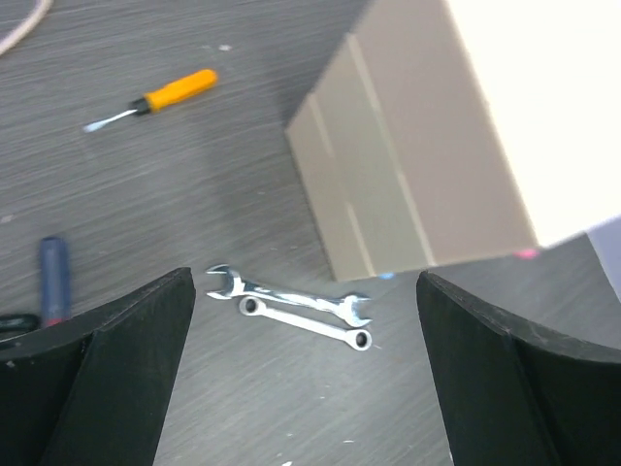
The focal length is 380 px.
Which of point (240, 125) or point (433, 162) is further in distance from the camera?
point (240, 125)

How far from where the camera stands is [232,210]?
37.3 cm

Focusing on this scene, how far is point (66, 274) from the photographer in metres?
0.308

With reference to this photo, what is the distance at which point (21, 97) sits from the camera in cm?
32.7

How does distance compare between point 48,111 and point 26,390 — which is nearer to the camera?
point 26,390

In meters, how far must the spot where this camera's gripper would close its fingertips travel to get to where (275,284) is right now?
0.229

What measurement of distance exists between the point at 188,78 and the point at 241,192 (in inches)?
4.77

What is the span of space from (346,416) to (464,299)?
30.9 cm

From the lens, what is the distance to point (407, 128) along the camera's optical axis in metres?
0.236

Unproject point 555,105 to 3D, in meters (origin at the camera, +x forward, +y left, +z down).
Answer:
(0.199, -0.129, -0.068)

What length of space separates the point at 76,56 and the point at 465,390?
16.29 inches

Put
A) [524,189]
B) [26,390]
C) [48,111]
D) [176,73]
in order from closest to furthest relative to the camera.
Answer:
[26,390], [524,189], [48,111], [176,73]

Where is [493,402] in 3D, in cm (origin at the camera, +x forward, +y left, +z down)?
(8.8, -4.3, 3.9)

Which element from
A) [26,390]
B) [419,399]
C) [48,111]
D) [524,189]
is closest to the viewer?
[26,390]

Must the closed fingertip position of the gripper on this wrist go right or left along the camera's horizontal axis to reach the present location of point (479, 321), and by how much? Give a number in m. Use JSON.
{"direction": "right", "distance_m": 0.045}

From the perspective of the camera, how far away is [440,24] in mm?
192

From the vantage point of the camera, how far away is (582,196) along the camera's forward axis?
0.193 m

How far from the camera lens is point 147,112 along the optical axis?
1.168 ft

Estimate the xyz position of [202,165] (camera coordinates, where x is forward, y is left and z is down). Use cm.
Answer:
(37.1, 10.6, -6.8)

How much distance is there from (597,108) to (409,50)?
11.0 centimetres

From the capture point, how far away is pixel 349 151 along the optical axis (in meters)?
0.302

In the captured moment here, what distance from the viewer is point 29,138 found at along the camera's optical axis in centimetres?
32.4

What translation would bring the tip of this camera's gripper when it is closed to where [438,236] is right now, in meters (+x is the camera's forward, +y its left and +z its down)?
(0.087, -0.081, -0.016)

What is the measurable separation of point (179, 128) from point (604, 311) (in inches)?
23.58

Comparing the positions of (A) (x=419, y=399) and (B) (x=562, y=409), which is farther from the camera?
(A) (x=419, y=399)

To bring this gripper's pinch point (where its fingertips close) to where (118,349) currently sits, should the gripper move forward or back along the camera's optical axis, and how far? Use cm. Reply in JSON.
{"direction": "back", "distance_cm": 6.0}

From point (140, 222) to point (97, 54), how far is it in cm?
16.7
